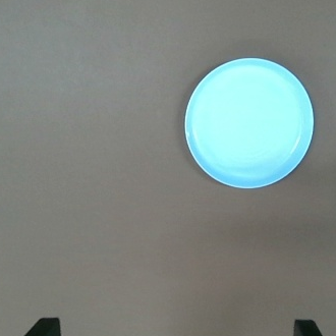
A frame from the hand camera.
Depth of the spot at x=172, y=196 from the viewer?
A. 20 cm
B. 61 cm
C. 35 cm
-> B
Find the distance between the spot at x=21, y=131 and the spot at x=172, y=196.
A. 25 cm
B. 12 cm
C. 51 cm
-> A
Guess how far the blue plate seen at x=250, y=124 is from the lens.
A. 16 cm
B. 9 cm
C. 58 cm
D. 31 cm
-> C
please estimate depth for the spot at x=204, y=275
A. 32 cm
B. 62 cm
-> B
What's the depth of the spot at x=52, y=35 in this frame?
A. 59 cm
B. 31 cm
-> A
Camera distance of the spot at x=18, y=122?
A. 61 cm
B. 37 cm
-> A
